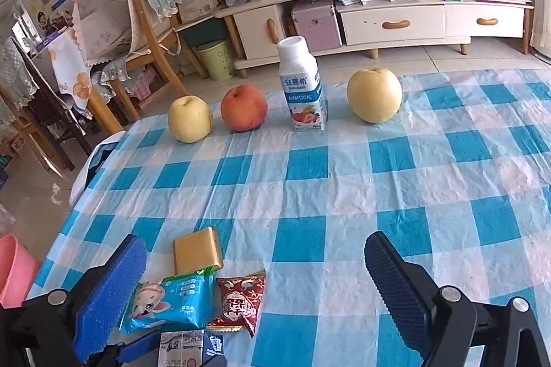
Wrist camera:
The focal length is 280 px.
- is the red apple less than 20 cm across
Return JSON.
- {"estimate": true}
- With the gripper camera fixed, should the blue snack wrapper be shifted right or left to centre it horizontally? Return JSON.
- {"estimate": "right"}
- Image question: is the blue snack wrapper up or down from the red apple? Return JSON.
- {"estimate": "down"}
- Judging by depth from the camera, is the blue snack wrapper farther or closer than the red apple? Return JSON.
- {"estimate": "closer"}
